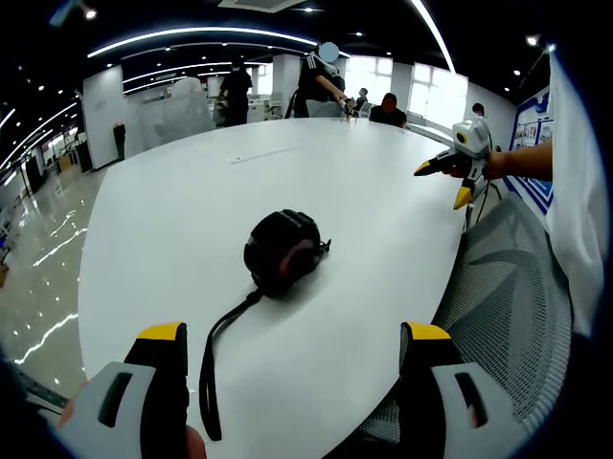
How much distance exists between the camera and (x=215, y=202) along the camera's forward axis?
374 mm

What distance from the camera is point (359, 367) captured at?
0.162 metres

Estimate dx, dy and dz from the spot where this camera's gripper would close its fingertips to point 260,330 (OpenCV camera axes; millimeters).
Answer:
(-47, 43, 75)

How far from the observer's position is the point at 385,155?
721 mm

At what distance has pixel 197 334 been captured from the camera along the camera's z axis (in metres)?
0.176

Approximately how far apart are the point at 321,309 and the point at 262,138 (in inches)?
30.26

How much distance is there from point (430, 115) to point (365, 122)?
4155 mm

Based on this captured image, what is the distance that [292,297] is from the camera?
226 mm

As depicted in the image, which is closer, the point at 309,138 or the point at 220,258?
the point at 220,258

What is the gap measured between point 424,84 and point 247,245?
19.662 ft

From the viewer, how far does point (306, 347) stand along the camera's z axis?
0.588 feet

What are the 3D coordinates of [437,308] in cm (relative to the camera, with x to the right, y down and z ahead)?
(17.9, 10.1, 21.3)

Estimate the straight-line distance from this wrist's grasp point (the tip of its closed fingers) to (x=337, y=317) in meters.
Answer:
0.105

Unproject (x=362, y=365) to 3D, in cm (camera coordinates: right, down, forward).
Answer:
(6.0, 13.3, 16.3)

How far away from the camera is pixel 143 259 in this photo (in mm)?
243

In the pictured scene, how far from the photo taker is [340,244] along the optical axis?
30.1 centimetres

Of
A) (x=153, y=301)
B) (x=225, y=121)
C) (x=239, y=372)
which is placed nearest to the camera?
(x=239, y=372)

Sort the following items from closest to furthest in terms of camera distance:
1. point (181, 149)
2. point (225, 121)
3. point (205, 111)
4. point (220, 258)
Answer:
point (220, 258) → point (181, 149) → point (205, 111) → point (225, 121)

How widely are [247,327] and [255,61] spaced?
279.75 inches

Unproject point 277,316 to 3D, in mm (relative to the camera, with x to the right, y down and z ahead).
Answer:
(-27, 92, 205)

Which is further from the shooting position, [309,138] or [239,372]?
[309,138]

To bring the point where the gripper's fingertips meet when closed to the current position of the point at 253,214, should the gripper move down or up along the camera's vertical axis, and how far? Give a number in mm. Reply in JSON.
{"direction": "up", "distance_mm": 89}

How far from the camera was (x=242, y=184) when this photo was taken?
43.7 cm

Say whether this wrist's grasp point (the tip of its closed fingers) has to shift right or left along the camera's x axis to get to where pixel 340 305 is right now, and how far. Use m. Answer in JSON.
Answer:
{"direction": "right", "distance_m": 0.040}

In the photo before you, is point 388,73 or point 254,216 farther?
point 388,73

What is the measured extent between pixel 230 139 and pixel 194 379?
869 millimetres

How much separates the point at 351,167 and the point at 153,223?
0.524 metres
